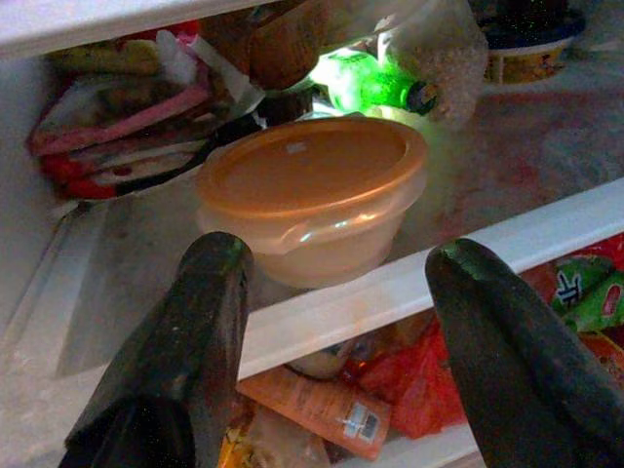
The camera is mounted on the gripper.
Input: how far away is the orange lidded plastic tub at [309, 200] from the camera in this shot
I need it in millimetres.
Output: around 186 mm
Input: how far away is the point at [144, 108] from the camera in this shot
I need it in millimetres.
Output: around 359 mm
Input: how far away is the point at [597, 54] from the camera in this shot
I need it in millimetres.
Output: around 407 mm
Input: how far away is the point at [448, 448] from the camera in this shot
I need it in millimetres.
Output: around 338 mm
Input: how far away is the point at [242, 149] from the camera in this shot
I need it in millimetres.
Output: around 260 mm
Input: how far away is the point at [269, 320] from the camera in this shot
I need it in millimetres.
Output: around 180 mm
